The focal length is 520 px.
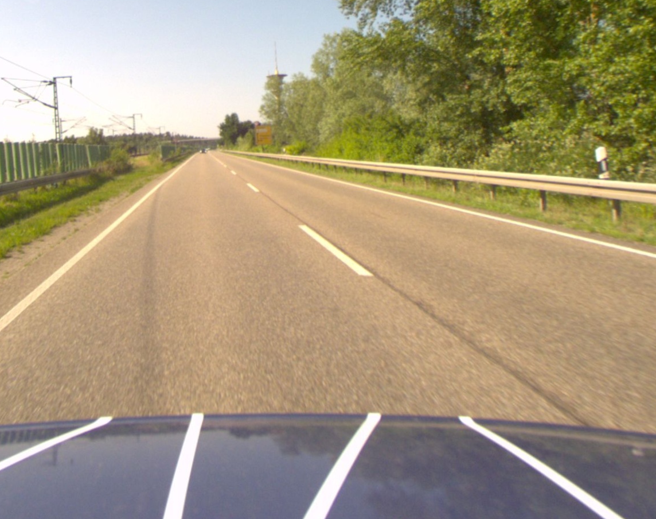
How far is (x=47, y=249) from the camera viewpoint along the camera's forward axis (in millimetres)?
8441

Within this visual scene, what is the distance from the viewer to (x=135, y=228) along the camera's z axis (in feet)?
34.5

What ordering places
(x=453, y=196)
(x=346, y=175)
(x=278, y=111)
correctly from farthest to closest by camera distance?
(x=278, y=111)
(x=346, y=175)
(x=453, y=196)

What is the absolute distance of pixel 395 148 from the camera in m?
25.4

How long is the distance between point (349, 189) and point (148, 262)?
12772mm

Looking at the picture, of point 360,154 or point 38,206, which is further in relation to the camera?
point 360,154

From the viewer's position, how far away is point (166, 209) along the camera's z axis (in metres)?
13.4

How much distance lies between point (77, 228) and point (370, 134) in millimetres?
20975

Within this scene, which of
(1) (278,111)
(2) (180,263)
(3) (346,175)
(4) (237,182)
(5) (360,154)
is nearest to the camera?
(2) (180,263)

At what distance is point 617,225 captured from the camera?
10.9 m

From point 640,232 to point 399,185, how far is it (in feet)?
38.4

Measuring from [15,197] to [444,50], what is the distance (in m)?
19.2

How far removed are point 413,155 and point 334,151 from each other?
12492 mm

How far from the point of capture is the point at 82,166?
22583 mm

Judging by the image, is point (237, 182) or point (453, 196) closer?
point (453, 196)

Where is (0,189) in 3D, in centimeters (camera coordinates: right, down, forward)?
(-861, -165, 1224)

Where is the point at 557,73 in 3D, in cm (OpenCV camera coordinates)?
(758, -643, 1932)

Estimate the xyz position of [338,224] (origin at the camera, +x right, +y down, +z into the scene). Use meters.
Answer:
(0.13, -0.76, 11.44)

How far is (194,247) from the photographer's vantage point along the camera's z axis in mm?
8561

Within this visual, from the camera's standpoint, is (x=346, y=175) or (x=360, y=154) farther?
(x=360, y=154)

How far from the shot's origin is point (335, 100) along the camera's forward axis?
142 feet

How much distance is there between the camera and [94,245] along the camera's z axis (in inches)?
338

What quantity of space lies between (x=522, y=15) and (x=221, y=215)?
14.8 meters
